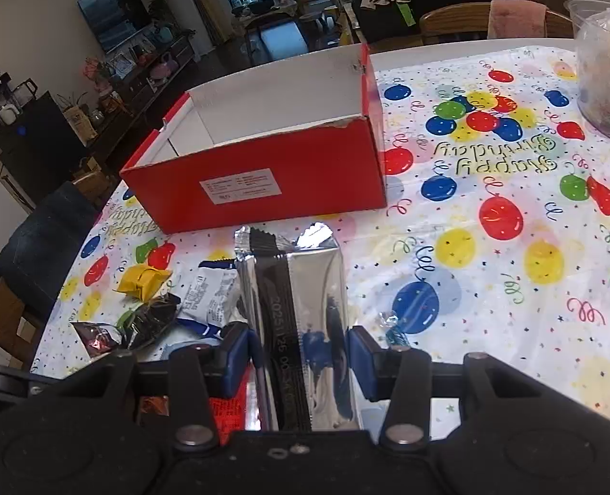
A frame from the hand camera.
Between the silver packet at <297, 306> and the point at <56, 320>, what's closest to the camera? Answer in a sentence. It looks like the silver packet at <297, 306> is nearer.
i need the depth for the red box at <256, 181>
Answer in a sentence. That's 13.6 inches.
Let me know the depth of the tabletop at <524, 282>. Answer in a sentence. The tabletop at <524, 282> sits about 9.8 inches away.
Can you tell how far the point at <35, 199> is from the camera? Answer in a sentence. That's 79.2 inches.
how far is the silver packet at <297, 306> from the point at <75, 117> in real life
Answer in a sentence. The distance is about 112.5 inches.
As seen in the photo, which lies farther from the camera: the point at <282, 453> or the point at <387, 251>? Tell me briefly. The point at <387, 251>.
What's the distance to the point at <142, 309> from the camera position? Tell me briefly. Approximately 12.7 inches.
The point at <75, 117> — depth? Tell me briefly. Approximately 85.4 inches.
